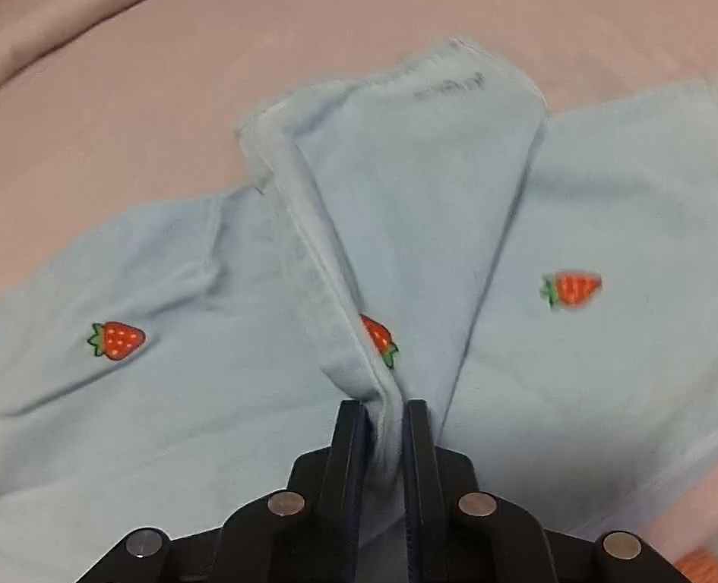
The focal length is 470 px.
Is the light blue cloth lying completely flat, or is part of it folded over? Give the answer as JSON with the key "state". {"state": "partly folded over"}
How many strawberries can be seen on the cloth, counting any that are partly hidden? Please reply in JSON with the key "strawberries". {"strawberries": 3}
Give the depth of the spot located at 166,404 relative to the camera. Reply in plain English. About 6.4 inches.
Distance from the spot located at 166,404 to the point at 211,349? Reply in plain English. Best guess: 1.1 inches.
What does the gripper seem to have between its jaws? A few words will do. a fold of light blue fabric
